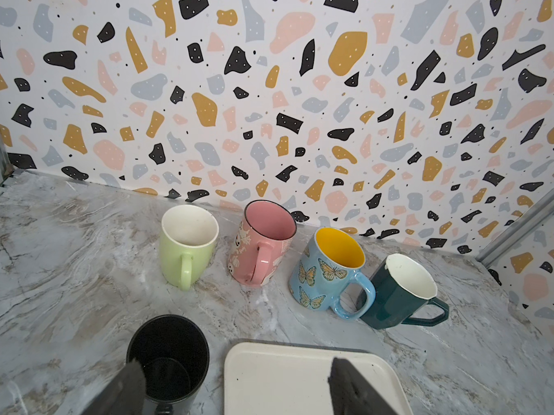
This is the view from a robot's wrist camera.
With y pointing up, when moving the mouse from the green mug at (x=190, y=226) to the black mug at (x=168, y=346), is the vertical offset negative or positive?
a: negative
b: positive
a
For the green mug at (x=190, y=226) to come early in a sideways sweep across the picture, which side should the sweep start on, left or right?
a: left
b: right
a
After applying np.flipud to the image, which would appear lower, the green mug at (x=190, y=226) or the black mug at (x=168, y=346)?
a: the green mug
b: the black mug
a
